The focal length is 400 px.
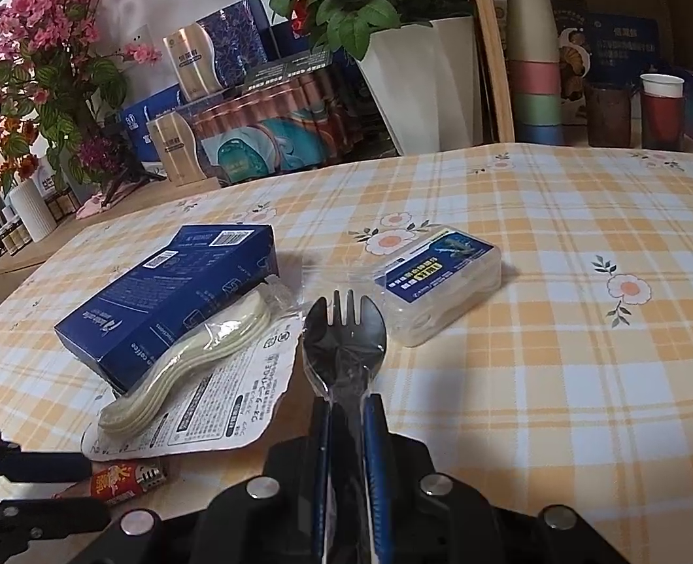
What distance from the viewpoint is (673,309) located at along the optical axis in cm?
17.6

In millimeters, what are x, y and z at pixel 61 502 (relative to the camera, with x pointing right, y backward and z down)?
(-127, -125, 95)

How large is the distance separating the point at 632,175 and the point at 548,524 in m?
0.396

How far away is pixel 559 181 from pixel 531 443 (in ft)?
0.930

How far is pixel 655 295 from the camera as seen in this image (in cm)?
18.9

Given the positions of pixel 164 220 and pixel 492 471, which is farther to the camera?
pixel 164 220

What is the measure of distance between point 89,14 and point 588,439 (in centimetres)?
125.0

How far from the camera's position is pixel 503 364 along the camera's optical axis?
183 mm

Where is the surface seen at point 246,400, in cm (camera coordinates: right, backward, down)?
(-4.0, -15.2, 4.7)

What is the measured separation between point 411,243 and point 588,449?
0.156 m

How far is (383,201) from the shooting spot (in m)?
0.378

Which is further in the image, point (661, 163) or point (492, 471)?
point (661, 163)

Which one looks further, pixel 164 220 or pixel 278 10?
pixel 164 220

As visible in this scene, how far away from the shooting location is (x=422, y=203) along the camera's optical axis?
1.162ft

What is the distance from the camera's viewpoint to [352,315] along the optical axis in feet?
0.498

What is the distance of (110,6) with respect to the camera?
2.558ft

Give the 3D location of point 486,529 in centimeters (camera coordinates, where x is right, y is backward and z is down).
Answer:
(2.6, -6.1, 4.5)

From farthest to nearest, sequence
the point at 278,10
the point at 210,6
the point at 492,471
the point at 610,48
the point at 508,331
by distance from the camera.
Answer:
1. the point at 210,6
2. the point at 610,48
3. the point at 278,10
4. the point at 508,331
5. the point at 492,471

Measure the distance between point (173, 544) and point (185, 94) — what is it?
2.803ft

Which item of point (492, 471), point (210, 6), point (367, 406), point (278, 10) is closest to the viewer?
point (367, 406)

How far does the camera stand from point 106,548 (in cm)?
5.0

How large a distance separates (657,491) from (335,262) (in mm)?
254

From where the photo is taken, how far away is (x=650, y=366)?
0.153 m
